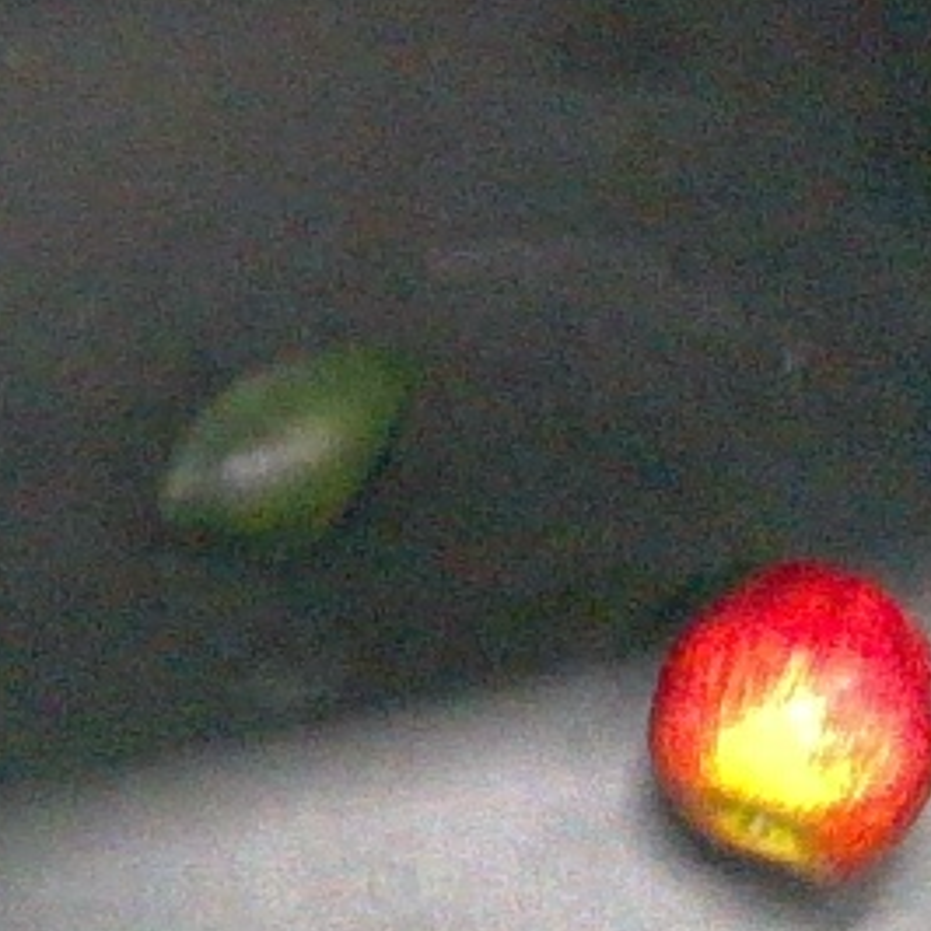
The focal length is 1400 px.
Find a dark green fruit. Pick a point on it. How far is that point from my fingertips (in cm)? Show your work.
Where the fingertips would meet: at (397, 624), depth: about 10.0 cm
Dark green fruit: at (281, 449), depth: about 46.3 cm
Ahead = object depth - fingertip depth = 46.3 - 10.0 = 36.3 cm
Right of the fingertips: about -1.0 cm
Down from the fingertips: about 2.4 cm
Straight-line distance = sqrt(ahead^2 + right^2 + down^2) = sqrt(36.3^2 + (-1.0)^2 + 2.4^2) = 36.4 cm
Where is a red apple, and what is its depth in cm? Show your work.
Pixel: (796, 705)
Edges: (751, 854), (855, 575)
Size in the image = sqrt((855 - 751)^2 + (854 - 575)^2) = 298 px
True size: about 8.6 cm
Distance from the camera = focal length * true size / size in the image = 1400 * 8.6 / 298 = 40.4 cm
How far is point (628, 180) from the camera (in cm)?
56.6
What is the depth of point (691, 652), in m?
0.401
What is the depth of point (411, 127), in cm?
60.4
